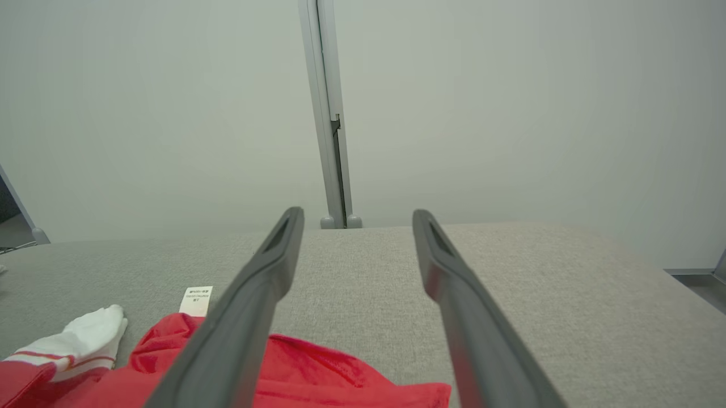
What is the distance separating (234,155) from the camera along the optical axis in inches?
26.62

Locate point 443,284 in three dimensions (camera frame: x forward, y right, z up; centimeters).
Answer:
(7.9, 2.4, -2.4)

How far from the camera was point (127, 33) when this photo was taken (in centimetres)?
57.9

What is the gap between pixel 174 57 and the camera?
59.3 centimetres

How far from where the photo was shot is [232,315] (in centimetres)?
6.4

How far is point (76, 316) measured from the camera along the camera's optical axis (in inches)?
11.18

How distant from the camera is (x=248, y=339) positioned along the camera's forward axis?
6.2cm

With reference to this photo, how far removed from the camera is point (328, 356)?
0.208 metres

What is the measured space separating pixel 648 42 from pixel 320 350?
30.91 inches

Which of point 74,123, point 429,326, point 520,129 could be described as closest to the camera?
point 429,326

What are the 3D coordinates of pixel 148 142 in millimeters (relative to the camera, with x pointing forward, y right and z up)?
(680, -529, 148)

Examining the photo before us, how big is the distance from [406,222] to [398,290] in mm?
430

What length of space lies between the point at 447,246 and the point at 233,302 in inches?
2.49

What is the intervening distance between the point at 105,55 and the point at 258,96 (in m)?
0.362

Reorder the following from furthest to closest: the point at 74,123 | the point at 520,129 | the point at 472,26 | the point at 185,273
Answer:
1. the point at 74,123
2. the point at 520,129
3. the point at 472,26
4. the point at 185,273

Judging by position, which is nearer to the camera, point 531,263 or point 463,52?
point 531,263

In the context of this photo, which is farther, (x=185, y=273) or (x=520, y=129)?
(x=520, y=129)

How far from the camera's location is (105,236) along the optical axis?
81.7cm

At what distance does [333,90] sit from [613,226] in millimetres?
751

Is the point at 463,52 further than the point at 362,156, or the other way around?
the point at 362,156

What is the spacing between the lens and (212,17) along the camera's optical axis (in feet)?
1.820

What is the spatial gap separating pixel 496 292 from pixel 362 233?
204mm

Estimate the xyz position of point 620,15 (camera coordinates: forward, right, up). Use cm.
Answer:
(49.2, 49.1, 35.4)
